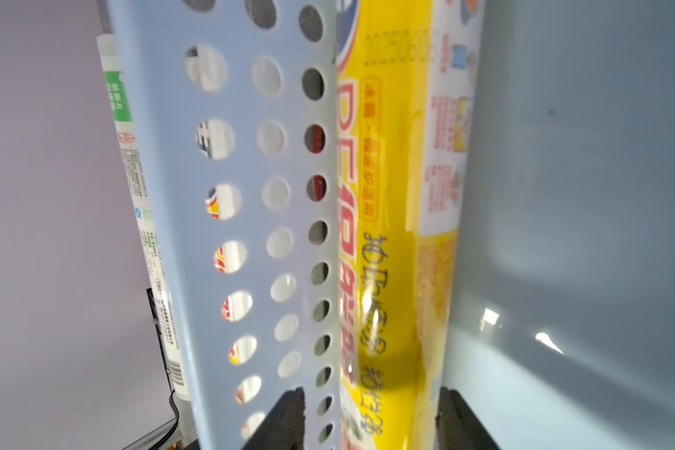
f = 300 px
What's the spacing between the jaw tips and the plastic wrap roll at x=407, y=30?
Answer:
9.7 cm
